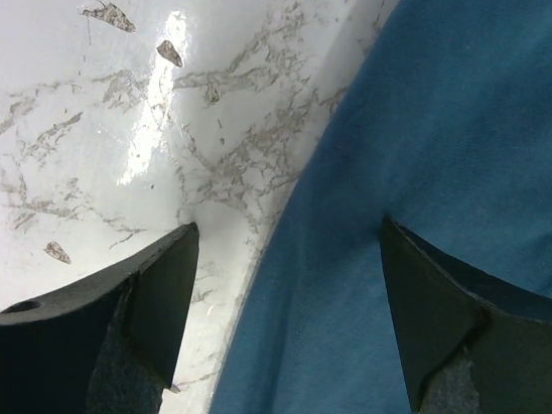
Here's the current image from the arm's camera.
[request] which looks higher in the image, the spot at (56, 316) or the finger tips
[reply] The finger tips.
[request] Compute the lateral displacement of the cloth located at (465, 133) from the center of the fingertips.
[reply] Right by 0.064m.
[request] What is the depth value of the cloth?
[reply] 0.141m.
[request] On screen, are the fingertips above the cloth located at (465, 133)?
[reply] No.
